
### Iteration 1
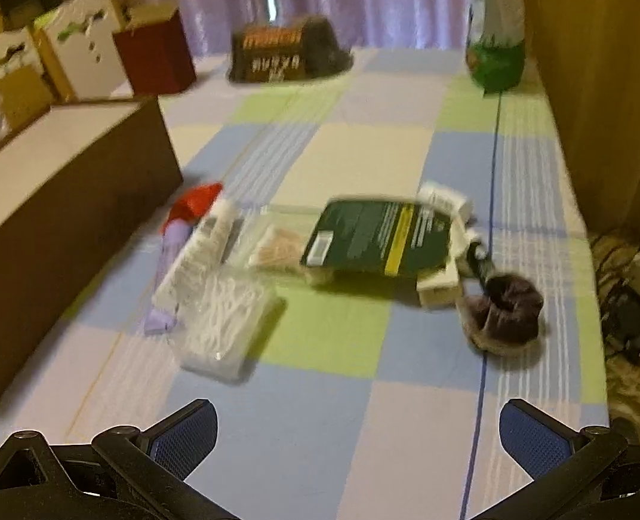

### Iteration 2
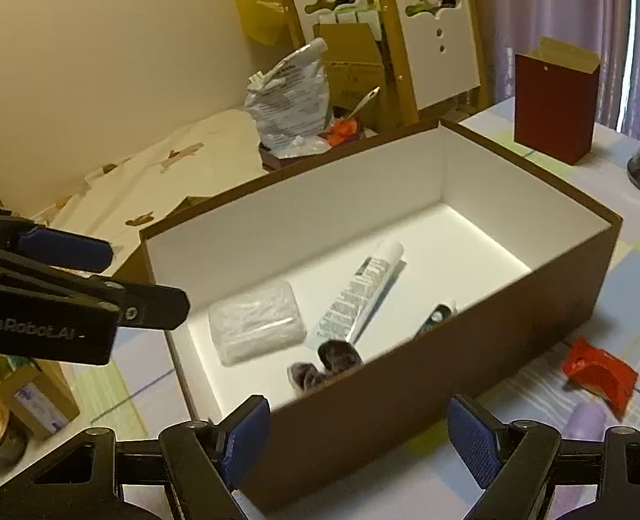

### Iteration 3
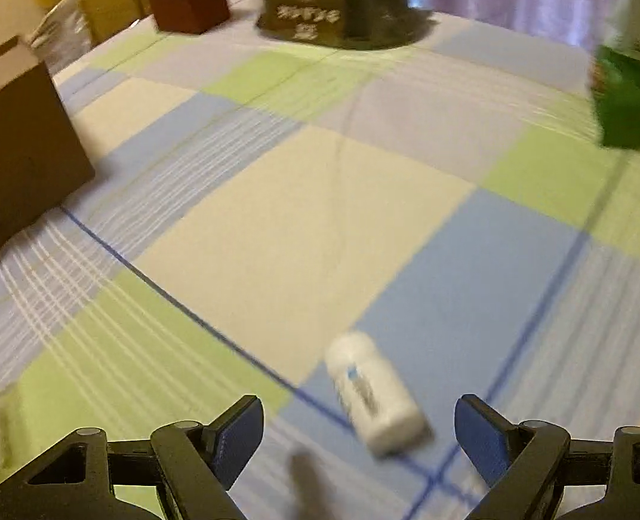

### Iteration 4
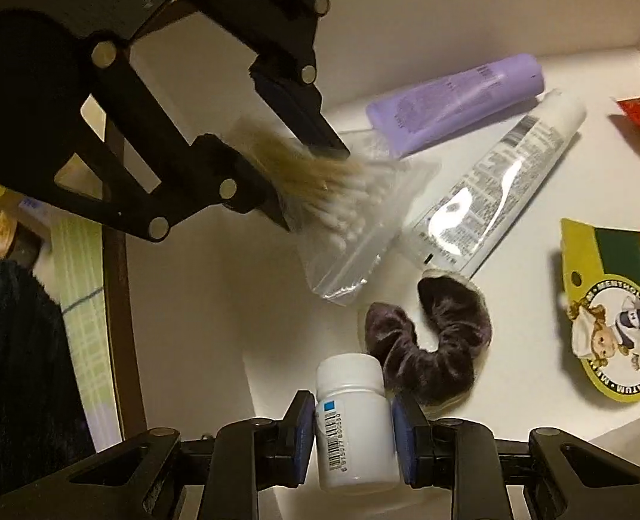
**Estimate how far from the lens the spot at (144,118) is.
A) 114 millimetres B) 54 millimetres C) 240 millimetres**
A

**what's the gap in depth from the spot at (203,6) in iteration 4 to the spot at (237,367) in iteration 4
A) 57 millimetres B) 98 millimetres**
B

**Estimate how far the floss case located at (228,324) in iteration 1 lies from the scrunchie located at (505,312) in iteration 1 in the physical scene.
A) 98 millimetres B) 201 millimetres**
B

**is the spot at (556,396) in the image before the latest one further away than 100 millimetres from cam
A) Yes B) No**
A

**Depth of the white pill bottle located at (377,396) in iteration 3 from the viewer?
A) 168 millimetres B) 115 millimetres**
A

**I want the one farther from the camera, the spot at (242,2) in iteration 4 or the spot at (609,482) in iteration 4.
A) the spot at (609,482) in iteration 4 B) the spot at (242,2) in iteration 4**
B

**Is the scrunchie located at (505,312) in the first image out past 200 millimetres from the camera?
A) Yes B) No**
A

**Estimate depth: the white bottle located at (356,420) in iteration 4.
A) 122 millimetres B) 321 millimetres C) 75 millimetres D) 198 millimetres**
A

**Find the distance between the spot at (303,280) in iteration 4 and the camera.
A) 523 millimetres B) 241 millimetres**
B

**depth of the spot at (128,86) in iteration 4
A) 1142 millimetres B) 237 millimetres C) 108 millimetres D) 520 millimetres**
C

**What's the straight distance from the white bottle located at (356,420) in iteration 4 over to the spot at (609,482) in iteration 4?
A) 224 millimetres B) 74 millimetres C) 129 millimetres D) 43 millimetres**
B

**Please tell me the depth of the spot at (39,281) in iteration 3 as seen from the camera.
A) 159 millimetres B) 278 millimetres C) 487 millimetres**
B

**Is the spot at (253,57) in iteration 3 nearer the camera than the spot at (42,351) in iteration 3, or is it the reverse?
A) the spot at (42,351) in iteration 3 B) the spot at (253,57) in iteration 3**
A

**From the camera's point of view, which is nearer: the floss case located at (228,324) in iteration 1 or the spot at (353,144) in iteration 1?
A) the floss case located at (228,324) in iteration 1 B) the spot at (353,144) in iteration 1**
A

